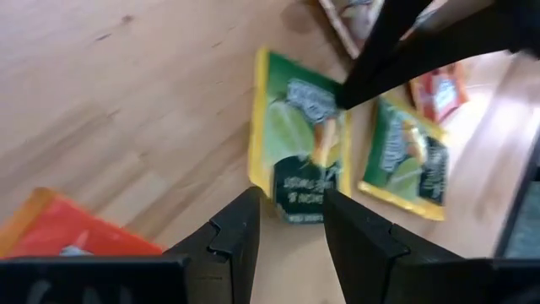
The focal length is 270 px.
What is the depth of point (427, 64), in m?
0.113
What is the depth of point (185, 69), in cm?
10.9
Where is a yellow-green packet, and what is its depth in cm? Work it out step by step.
Position in the image: (299, 140)
Edges: (299, 65), (299, 222)
Size in the image = 222 − 65 = 157 px
True size ≈ 7.6 cm
Distance from the camera = focal length × true size / size in the image = 270 × 7.6 / 157 = 13.1 cm
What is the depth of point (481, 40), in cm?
9.9
